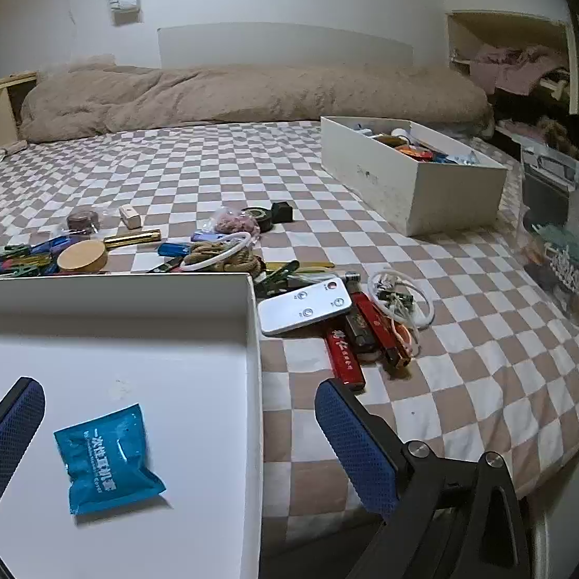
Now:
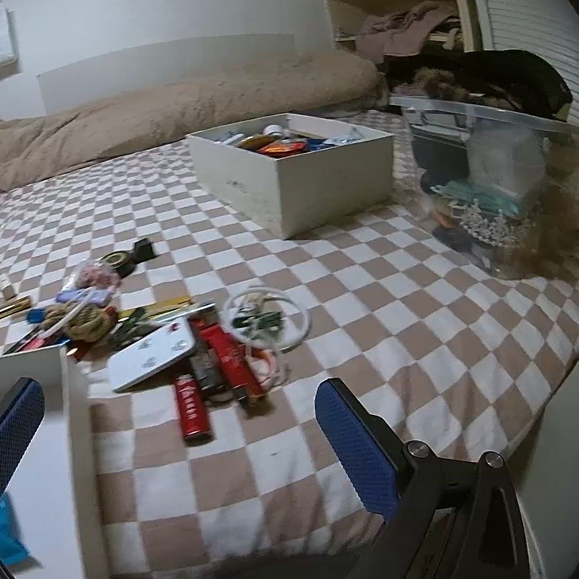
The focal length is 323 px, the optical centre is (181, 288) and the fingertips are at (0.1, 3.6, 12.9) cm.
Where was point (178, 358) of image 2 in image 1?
[336, 313]
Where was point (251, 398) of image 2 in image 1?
[400, 361]
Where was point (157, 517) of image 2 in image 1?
[311, 459]
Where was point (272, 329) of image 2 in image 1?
[405, 309]
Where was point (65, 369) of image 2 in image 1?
[253, 297]
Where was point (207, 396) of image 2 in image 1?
[357, 353]
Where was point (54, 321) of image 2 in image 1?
[203, 256]
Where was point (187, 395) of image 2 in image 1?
[342, 348]
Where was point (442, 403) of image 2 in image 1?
[527, 403]
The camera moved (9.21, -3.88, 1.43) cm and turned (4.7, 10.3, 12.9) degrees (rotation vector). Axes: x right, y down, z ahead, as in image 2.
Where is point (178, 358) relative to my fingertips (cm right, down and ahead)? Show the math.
In image 1: (336, 313)
Lens distortion: too large to triangulate
Depth by eye ≈ 25.8 cm
Right of the camera = (x - centre x) * depth / focal length = (178 - 181) * 25.8 / 323 = -0.2 cm
Down from the camera = (y - centre y) * depth / focal length = (358 - 288) * 25.8 / 323 = 5.6 cm
Offset = (right, down, depth) - fingertips = (-0.2, 5.6, 25.8) - (0.1, 3.6, 12.9) = (-0.3, 2.0, 12.9) cm
Between the fingers? no
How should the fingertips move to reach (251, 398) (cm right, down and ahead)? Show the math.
In image 1: (400, 361)
Lens distortion: too large to triangulate
Depth by eye ≈ 21.4 cm
Right of the camera ≈ 5.0 cm
Down from the camera ≈ 7.7 cm
Offset = (right, down, depth) - fingertips = (5.0, 7.7, 21.4) - (0.1, 3.6, 12.9) = (4.9, 4.1, 8.5) cm
Between the fingers? no
